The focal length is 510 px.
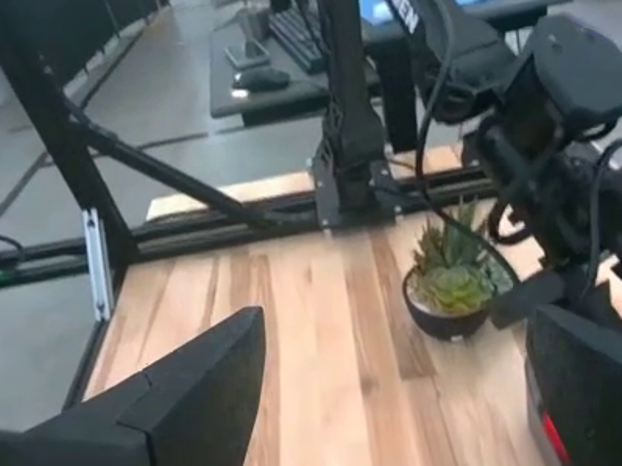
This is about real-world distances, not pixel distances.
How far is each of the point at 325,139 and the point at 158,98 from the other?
3356 millimetres

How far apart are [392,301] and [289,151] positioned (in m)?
2.221

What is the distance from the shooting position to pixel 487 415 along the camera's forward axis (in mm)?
481

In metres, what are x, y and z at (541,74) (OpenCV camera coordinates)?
(0.141, -0.097, 0.299)

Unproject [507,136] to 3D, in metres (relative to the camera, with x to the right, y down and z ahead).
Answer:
(0.144, -0.071, 0.361)

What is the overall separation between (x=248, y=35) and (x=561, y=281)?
3.930 ft

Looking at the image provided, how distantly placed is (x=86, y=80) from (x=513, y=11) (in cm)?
415.6

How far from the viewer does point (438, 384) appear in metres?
0.519

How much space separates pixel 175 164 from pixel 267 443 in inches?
100.85

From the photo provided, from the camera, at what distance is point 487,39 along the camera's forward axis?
39.3 centimetres

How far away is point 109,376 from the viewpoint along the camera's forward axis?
619 millimetres

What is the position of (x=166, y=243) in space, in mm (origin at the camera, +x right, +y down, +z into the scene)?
(-219, 17, 792)

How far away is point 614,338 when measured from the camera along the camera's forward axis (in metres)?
0.081

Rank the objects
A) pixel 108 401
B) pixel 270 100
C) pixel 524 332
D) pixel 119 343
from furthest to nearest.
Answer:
1. pixel 270 100
2. pixel 119 343
3. pixel 524 332
4. pixel 108 401

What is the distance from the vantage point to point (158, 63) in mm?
4447

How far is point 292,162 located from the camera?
266.9 cm

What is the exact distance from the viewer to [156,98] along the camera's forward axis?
12.344ft

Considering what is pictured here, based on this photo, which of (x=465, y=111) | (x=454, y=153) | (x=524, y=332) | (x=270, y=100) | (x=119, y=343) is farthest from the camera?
(x=270, y=100)

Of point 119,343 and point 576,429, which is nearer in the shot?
point 576,429

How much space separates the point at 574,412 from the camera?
84 mm

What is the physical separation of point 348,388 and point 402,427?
7.4 cm

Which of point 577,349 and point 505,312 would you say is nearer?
point 577,349

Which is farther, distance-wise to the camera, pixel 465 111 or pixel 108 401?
pixel 465 111
